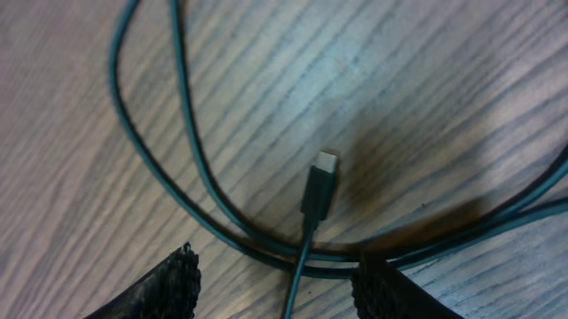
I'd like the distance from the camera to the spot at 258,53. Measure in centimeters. Depth: 13.4 centimeters.
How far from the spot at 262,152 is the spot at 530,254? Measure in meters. Around 0.119 meters, point to point.
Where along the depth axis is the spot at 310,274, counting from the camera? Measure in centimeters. I'd estimate 13.4 centimeters.
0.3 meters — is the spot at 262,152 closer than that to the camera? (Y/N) Y.
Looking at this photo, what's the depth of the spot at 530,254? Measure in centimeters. Approximately 11.4 centimeters.
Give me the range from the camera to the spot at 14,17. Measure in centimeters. About 16.8 centimeters.
